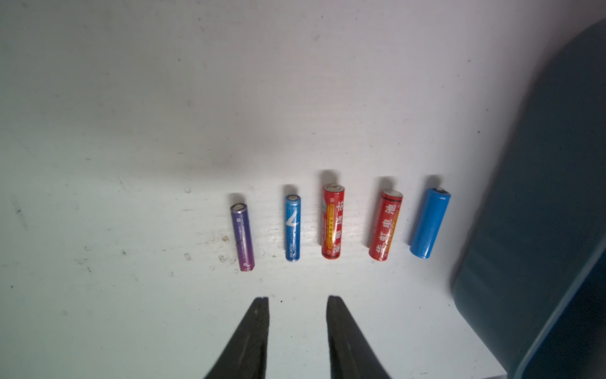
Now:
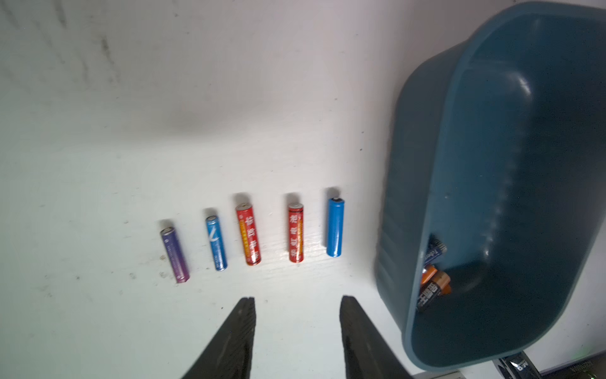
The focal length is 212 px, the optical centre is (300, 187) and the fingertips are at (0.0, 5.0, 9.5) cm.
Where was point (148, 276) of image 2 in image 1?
[205, 258]
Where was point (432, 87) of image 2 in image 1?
out of view
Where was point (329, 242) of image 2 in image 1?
[417, 240]
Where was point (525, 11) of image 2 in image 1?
out of view
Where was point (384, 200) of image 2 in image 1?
[485, 199]
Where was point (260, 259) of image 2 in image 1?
[340, 252]
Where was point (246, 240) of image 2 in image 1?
[332, 229]
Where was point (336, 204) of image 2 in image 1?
[441, 196]
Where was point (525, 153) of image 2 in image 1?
out of view
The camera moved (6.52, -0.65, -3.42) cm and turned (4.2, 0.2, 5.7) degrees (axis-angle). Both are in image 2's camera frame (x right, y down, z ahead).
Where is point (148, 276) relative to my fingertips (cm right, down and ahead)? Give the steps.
In image 1: (205, 258)
Lens distortion: small
Corrected for the turn = (205, 258) rotated by (-4.2, -0.2, -5.7) degrees = (210, 285)
Parallax in x = 210 - 148 = 62 px
Pixels from centre = 210 - 300 = -90 px
Depth = (focal length * move right - pixels from centre * move ahead) / parallax = (212 * 6.52 - (-90) * (-3.42)) / 62 = (1382.24 - 307.8) / 62 = 1074.44 / 62 = 17.3 cm
Right of the camera ~ -12.5 cm
Down from the camera ~ 6.8 cm
From the fingertips = (right, down, depth) - fingertips = (-12.5, 6.8, 17.3) - (0.0, 5.0, 9.5) = (-12.5, 1.8, 7.8) cm
Between the fingers? no
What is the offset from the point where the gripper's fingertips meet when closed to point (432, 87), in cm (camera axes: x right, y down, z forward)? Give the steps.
In image 1: out of view, so can't triangulate
Depth ~ 12.6 cm
Right of the camera ~ 7.9 cm
Down from the camera ~ -5.6 cm
From the fingertips = (right, down, depth) - fingertips = (7.9, -5.6, 12.6) - (0.0, 5.0, 9.5) = (7.9, -10.6, 3.1) cm
Between the fingers? no
